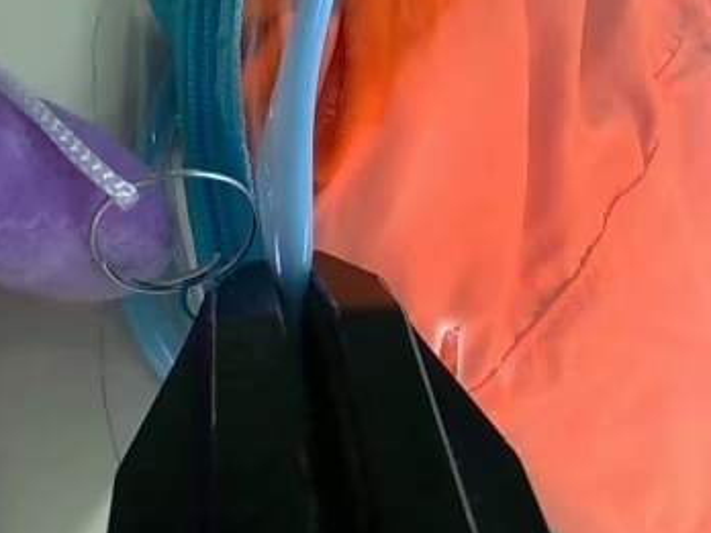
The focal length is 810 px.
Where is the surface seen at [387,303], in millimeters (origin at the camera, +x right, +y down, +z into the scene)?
(3, 3, 79)

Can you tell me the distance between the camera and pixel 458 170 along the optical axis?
0.440 ft

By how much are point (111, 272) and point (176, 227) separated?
0.035ft

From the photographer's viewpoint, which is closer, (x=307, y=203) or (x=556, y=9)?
(x=307, y=203)

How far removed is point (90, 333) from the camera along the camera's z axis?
0.113 meters

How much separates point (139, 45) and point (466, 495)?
0.108 meters

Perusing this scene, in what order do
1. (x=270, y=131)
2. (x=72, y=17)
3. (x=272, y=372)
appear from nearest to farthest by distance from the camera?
(x=272, y=372), (x=270, y=131), (x=72, y=17)

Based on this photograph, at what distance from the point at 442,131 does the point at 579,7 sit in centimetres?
5.6

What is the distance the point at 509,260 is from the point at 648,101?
0.065m

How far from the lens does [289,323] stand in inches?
3.31

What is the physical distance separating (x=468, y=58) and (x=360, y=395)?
0.272ft

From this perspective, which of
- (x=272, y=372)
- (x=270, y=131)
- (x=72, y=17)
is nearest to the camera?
(x=272, y=372)

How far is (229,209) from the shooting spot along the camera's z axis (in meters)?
0.099

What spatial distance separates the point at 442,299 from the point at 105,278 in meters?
0.056

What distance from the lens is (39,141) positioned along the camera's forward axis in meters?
0.091

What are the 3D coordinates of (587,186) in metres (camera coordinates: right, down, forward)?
(0.045, -0.016, 0.164)

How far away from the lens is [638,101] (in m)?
0.180

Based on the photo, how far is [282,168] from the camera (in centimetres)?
9.2

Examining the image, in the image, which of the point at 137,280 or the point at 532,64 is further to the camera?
the point at 532,64

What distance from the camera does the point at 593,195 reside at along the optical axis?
6.50 inches

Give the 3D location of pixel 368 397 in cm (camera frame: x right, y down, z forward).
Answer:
(0.1, 1.1, 6.9)

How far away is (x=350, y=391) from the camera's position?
0.069 m

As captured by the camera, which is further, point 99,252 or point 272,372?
point 99,252
